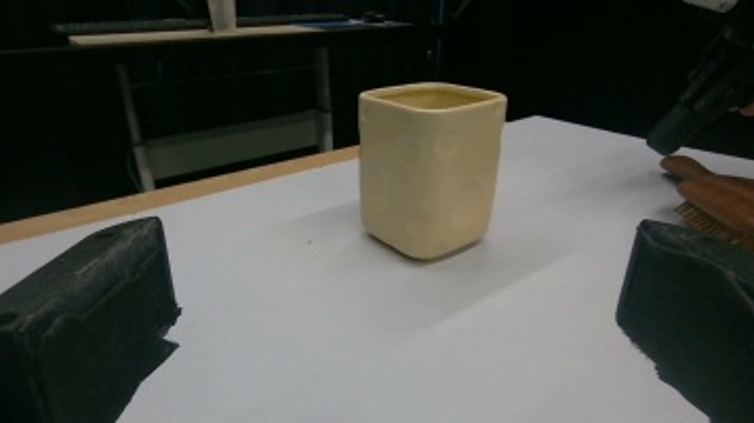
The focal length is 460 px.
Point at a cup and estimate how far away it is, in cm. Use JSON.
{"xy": [430, 123], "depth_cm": 27.8}
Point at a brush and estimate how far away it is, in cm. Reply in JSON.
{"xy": [740, 209], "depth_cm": 31.0}
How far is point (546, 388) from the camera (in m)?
0.229
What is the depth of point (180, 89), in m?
1.875
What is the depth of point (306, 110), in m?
2.099
